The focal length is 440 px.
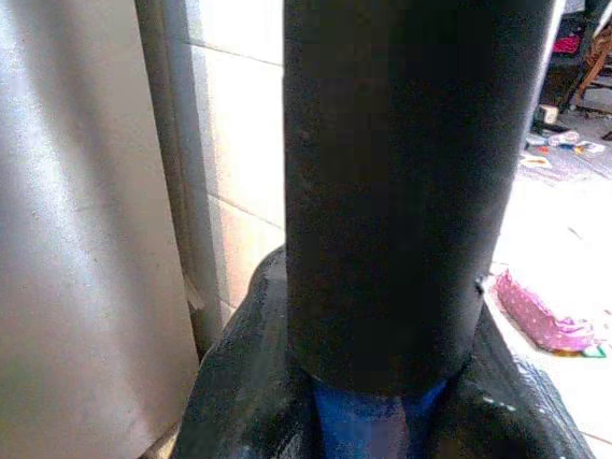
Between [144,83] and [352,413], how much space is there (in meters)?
0.524

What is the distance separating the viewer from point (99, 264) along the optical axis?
55.5 centimetres

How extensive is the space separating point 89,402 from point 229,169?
1.273ft

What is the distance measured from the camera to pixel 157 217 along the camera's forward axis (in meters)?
0.601

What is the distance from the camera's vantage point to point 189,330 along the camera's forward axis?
2.483ft

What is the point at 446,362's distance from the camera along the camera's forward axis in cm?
6.0

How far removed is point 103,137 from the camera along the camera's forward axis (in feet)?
1.622

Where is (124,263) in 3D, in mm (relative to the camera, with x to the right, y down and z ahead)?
(-240, 46, 585)

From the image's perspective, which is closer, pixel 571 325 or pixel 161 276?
pixel 161 276

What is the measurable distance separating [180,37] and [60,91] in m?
0.174

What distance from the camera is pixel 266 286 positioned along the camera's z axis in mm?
73

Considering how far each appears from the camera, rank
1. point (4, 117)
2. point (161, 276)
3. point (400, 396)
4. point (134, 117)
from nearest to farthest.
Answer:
1. point (400, 396)
2. point (4, 117)
3. point (134, 117)
4. point (161, 276)

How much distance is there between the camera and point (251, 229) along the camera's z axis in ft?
2.118

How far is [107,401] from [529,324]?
99.1 cm

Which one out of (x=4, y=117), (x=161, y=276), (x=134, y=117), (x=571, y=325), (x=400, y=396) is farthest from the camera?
(x=571, y=325)

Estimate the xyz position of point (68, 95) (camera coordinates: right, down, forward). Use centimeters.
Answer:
(-24.0, -13.6, 44.8)

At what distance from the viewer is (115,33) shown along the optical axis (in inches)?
18.17

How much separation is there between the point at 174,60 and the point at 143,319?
0.369 meters

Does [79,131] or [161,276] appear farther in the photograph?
[161,276]

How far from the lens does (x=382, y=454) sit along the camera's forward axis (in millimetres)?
66

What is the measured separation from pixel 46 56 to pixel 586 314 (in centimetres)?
118.4

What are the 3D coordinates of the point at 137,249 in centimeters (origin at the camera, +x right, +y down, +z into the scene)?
(-22.6, 2.8, 59.4)

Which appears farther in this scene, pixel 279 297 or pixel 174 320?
pixel 174 320
